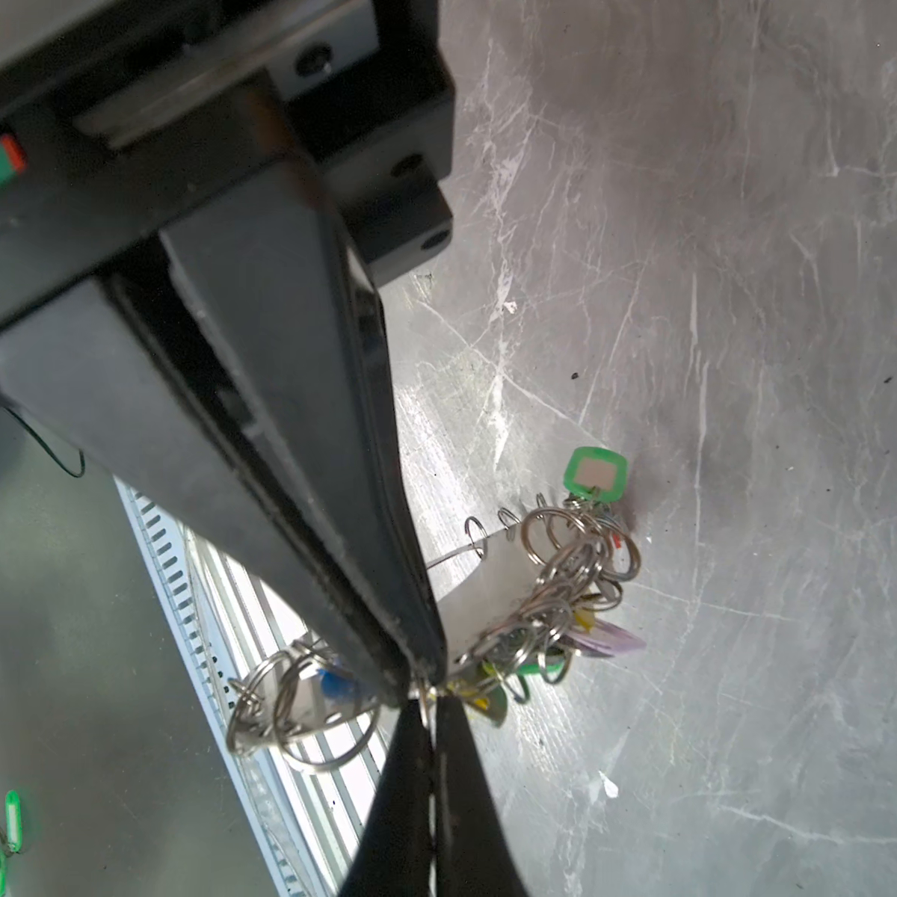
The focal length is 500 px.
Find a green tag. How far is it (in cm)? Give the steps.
Pixel: (596, 475)
Opposite edges: (567, 467), (625, 482)
Span in the image = √((625 - 567)² + (482 - 467)²) = 60 px
True span ≈ 3.0 cm
Depth = focal length · true span / span in the image = 500 · 3.0 / 60 = 25.0 cm
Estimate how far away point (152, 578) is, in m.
0.391
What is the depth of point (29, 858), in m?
0.464
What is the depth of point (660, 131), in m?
0.249
